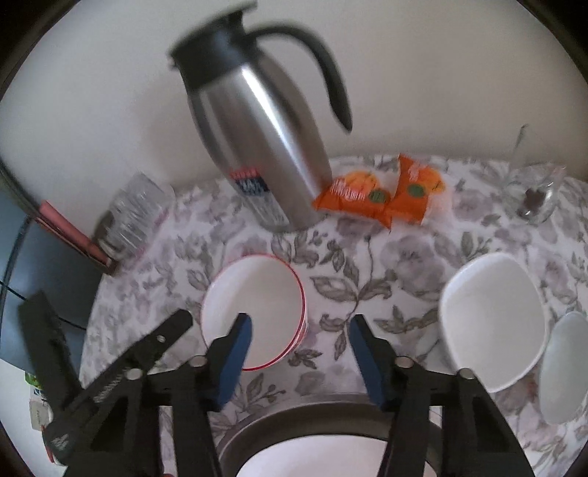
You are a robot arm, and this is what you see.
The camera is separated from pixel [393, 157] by 31 centimeters.
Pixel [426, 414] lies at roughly 5 centimeters from the camera.
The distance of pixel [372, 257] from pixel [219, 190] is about 32 centimeters.
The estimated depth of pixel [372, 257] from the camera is 25 centimeters.
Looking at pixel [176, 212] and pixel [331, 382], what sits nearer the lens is pixel [331, 382].
